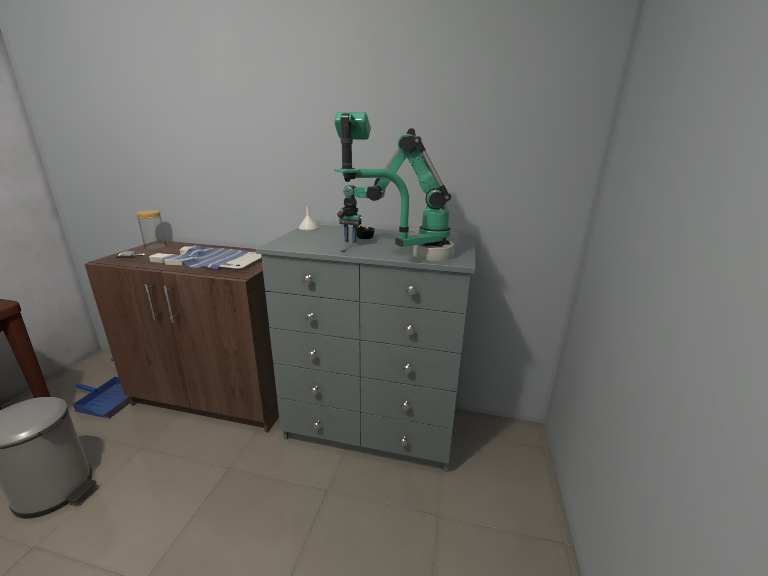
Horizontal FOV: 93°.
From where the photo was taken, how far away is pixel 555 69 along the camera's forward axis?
132.8cm

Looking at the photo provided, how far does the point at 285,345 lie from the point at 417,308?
0.58 metres

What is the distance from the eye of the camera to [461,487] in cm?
152.0

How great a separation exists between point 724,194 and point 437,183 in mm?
715

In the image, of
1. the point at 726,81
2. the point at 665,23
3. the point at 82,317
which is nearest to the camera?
the point at 726,81

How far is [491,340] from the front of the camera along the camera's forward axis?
69.82 inches

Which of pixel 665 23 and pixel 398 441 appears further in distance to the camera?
pixel 398 441

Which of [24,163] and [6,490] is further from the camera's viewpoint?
[24,163]

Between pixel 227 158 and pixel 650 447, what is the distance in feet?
6.29

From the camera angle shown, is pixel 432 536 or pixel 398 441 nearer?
pixel 432 536

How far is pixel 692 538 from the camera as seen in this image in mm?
715

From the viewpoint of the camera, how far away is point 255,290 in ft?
5.04

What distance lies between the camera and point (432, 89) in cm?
144.0

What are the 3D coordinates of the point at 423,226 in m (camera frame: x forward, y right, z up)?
(1.264, 0.137, 0.213)

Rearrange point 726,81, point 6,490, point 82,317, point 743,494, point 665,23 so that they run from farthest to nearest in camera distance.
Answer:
1. point 82,317
2. point 6,490
3. point 665,23
4. point 726,81
5. point 743,494

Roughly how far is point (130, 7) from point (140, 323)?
138.4 cm

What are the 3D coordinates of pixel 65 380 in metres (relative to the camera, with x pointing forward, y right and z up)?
(2.125, -1.853, -0.538)

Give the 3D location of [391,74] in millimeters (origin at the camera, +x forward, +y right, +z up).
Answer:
(1453, 30, 849)

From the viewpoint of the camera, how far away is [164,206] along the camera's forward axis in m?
1.92

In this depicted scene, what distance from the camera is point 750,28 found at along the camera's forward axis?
0.70 m

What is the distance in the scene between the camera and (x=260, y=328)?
5.278 feet

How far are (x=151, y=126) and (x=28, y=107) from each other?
73.4cm

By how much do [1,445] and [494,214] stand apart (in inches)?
77.91
